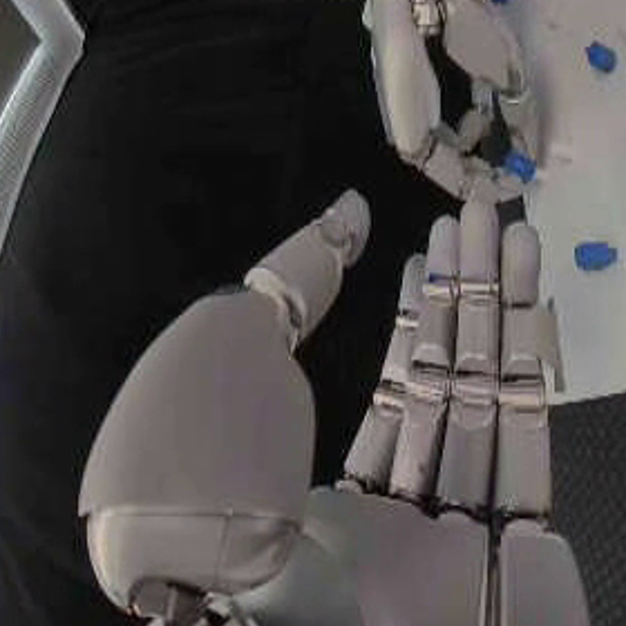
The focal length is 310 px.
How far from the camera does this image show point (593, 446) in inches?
6.33

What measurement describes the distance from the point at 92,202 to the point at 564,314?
1.142 m

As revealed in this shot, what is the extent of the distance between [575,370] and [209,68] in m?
1.190

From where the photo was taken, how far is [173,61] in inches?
37.97

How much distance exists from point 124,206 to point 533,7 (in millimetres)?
981

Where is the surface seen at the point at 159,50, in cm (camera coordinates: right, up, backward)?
(-63.0, 85.0, -99.1)

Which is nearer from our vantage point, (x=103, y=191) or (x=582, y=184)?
(x=582, y=184)

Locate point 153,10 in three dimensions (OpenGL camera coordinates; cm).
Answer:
(-77.1, 114.4, -107.7)

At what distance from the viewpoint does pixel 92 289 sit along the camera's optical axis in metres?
0.735

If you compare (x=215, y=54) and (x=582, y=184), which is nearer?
(x=582, y=184)

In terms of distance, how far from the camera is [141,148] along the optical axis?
0.857 meters

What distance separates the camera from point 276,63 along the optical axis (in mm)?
882

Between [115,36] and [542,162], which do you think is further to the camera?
[115,36]

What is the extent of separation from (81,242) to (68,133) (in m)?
0.521

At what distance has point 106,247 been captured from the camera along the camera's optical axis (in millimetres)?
767

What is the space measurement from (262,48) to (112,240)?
0.707 meters

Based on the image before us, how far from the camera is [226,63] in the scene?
0.921m

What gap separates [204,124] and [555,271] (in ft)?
3.116

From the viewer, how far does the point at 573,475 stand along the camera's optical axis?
179mm

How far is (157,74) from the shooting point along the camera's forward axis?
0.953 m

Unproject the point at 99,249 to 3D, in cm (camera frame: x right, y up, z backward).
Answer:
(-62.2, 14.8, -76.8)
